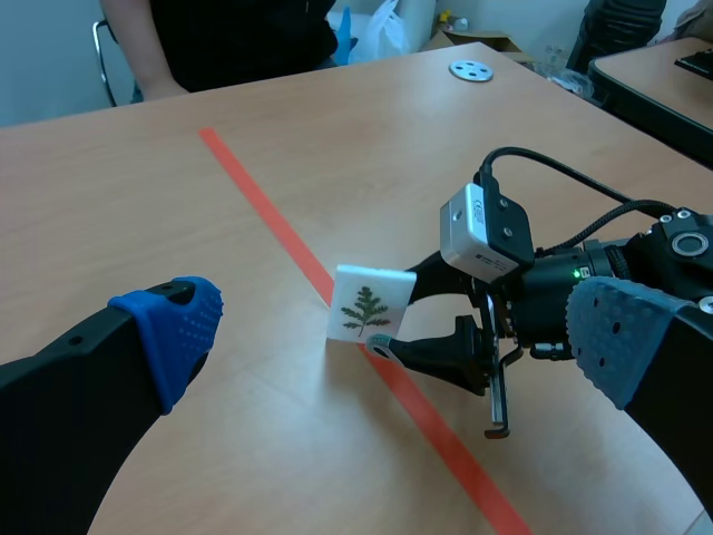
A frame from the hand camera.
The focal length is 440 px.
Tell me the distance from the viewpoint to the spot at pixel (414,215). In inches, please.

18 inches

Checking: how far is the spot at pixel (550,451) from my camera right now in inches?

12 inches

Seen from the camera, which is farther off, the spot at pixel (672,237) or the spot at pixel (567,118)?

the spot at pixel (567,118)

Give me the range from the camera to the spot at pixel (655,241). In inches, please.

9 inches

How far away does the spot at pixel (137,447) sit from the point where this was shot in inches?

11 inches

Guess how far the spot at pixel (222,280) is from the lens. In inches, please.

15 inches

What's the distance between the spot at pixel (567,118) and the spot at pixel (655,241) in inches?

20 inches

